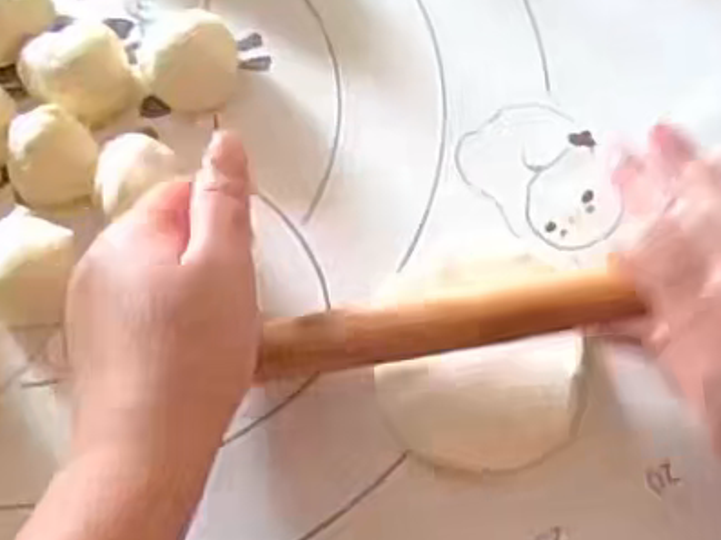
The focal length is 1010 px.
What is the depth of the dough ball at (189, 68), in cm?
48.1
